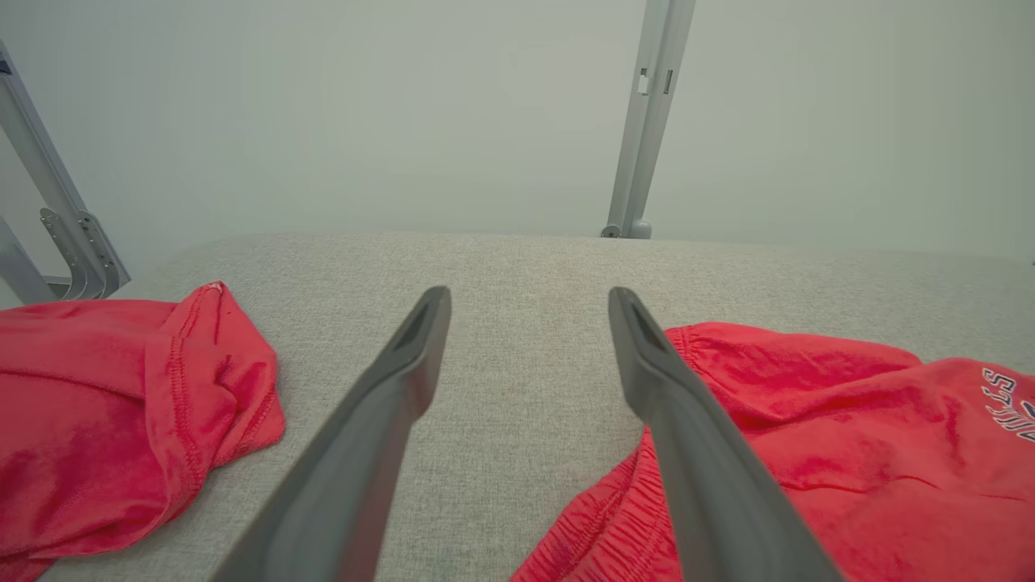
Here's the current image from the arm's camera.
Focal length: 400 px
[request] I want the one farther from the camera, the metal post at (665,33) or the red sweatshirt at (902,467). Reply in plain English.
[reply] The metal post, by depth.
